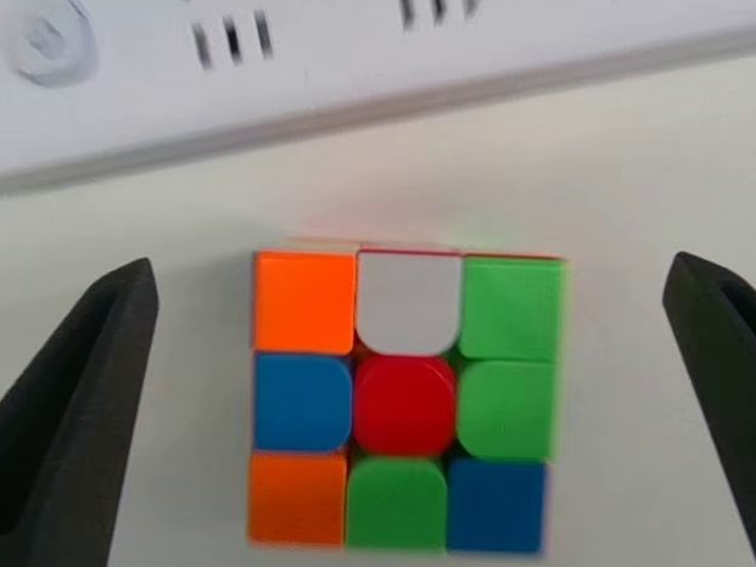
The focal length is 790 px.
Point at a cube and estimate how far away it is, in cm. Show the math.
Location: (492, 488)
Opposite edges: (450, 504), (545, 509)
Span in pixels = sqrt((545 - 450)^2 + (509 - 504)^2) = 95 px
True span ≈ 1.8 cm
Distance from the camera = focal length * true span / span in pixels = 790 * 1.8 / 95 = 15.0 cm
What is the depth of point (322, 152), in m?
0.20
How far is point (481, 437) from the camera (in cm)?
14.5
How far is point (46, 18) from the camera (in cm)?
16.5
